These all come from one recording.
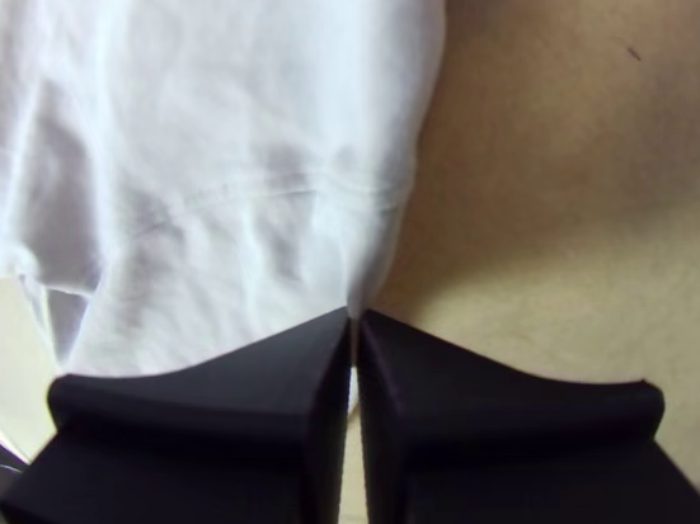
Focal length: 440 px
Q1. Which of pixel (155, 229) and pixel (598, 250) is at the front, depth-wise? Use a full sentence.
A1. The nearer to the camera, of pixel (155, 229) and pixel (598, 250), is pixel (598, 250).

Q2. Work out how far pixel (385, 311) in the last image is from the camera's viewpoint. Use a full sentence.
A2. The z-distance from the camera to pixel (385, 311) in the last image is 4.7 inches.

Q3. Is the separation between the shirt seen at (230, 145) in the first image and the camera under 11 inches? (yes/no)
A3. yes

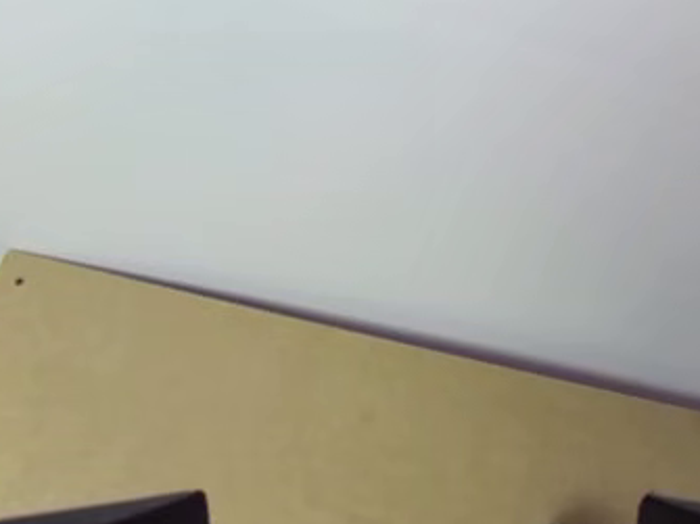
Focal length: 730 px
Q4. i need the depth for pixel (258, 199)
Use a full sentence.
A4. The scene depth at pixel (258, 199) is 18.2 inches.

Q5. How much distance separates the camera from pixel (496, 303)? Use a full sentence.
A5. From the look of it, pixel (496, 303) is 20.2 inches from the camera.

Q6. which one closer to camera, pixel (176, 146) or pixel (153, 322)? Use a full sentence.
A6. In the comparison between pixel (176, 146) and pixel (153, 322), the closer to the camera is pixel (176, 146).

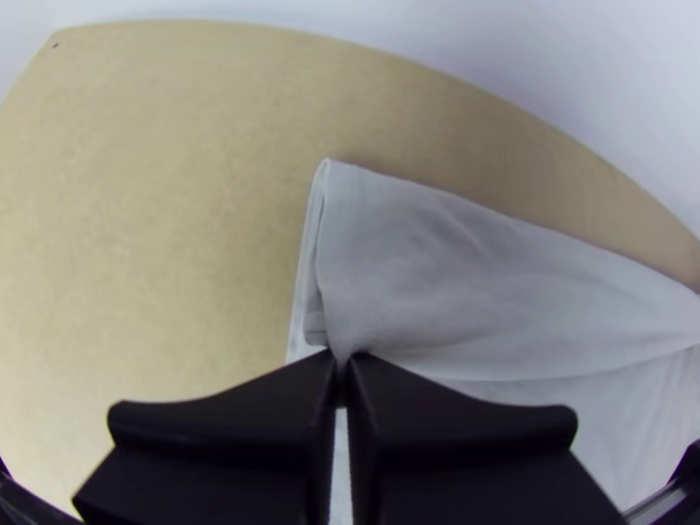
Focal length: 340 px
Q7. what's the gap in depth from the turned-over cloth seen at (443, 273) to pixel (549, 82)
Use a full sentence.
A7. Relative to the camera, pixel (549, 82) is deeper than the turned-over cloth seen at (443, 273) by 2.3 inches.

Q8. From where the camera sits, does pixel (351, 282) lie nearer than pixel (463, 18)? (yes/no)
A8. yes

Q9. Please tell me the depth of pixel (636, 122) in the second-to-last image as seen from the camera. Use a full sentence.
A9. Pixel (636, 122) in the second-to-last image sits 14.5 inches from the camera.

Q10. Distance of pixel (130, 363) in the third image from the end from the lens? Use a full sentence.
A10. From where the picture was taken, pixel (130, 363) in the third image from the end is about 6.5 inches away.

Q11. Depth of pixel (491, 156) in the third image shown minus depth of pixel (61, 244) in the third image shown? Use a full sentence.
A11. Along the depth axis, pixel (491, 156) in the third image shown lies beyond pixel (61, 244) in the third image shown by 3.5 inches.

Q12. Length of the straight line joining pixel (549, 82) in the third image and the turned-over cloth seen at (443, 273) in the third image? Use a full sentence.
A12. The Euclidean distance from pixel (549, 82) in the third image to the turned-over cloth seen at (443, 273) in the third image measures 9.0 inches.

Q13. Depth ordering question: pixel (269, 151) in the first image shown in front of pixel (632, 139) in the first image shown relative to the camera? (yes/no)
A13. no

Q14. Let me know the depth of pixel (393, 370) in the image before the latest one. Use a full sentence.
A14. The camera is separated from pixel (393, 370) in the image before the latest one by 20.7 inches.

